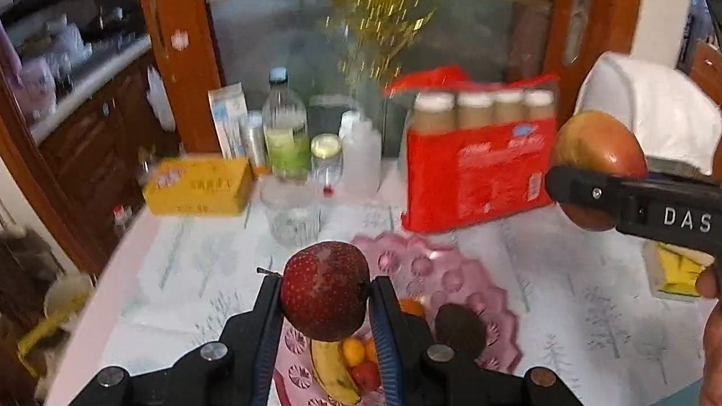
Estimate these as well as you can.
Which direction of camera yaw, right or left, would take the yellow box seen at <183, 185> farther from the middle of the image?
Options: right | left
-> right
Suppose one were moved onto the camera's line of sight to the other, both keeping their distances. Which of the white squeeze bottle seen at <362, 144> or the banana would do the blocking?
Options: the white squeeze bottle | the banana
-> the banana
